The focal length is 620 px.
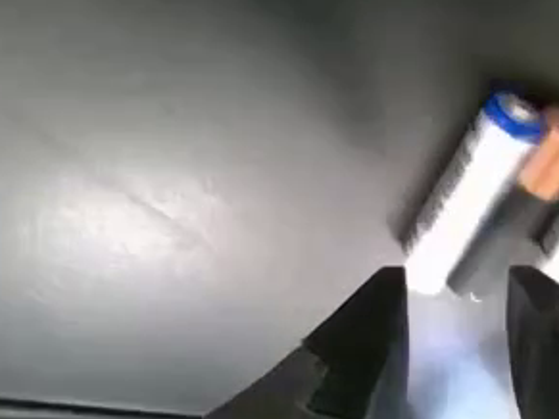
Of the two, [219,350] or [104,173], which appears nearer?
[104,173]

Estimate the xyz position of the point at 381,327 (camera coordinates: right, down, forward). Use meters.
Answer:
(0.013, 0.015, 0.079)

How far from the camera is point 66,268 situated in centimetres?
13.5

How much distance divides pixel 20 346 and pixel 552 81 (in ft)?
0.418

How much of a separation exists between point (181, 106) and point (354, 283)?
54 millimetres

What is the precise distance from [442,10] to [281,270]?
0.064 metres

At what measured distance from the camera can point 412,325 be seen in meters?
0.143

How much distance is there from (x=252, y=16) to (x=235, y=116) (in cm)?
1.9

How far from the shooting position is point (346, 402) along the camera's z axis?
0.062 m

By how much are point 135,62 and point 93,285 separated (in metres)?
0.055

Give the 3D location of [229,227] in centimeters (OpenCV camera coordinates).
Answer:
(-0.9, 0.3, 12.5)

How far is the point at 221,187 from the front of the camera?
0.118 meters

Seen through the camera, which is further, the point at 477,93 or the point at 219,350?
the point at 219,350

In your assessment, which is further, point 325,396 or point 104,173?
point 104,173

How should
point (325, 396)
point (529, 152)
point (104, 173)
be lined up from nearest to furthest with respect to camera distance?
point (325, 396), point (529, 152), point (104, 173)

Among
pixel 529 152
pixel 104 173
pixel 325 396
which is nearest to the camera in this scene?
pixel 325 396

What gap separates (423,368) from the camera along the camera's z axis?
0.154 metres

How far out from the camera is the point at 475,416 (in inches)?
6.71

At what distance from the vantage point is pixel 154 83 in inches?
4.08

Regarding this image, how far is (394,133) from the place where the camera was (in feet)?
0.355

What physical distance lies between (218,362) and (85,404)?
0.122 ft

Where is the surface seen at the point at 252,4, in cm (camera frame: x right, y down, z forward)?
(-0.4, -3.0, 9.3)

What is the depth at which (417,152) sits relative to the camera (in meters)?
0.111
